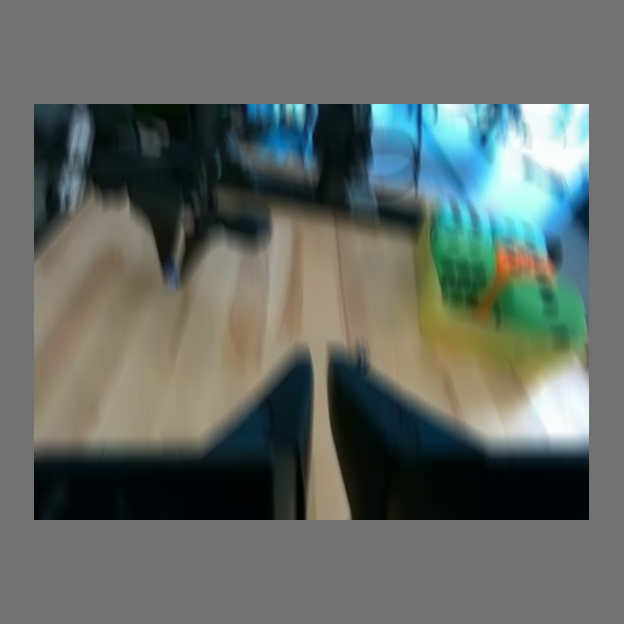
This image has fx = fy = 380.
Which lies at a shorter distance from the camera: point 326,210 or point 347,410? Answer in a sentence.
That's point 347,410.
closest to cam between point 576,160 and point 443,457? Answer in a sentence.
It's point 443,457.
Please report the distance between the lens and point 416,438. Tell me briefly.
About 6.3cm from the camera.
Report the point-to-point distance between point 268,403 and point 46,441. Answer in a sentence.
It comes to 30.0cm.
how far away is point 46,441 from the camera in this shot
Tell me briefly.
28.2cm, roughly.
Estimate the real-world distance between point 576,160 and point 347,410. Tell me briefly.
Straight line: 520.1cm.
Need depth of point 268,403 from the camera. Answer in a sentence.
Point 268,403 sits about 7.4cm away.
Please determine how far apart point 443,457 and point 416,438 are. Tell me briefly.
Around 1.5cm.
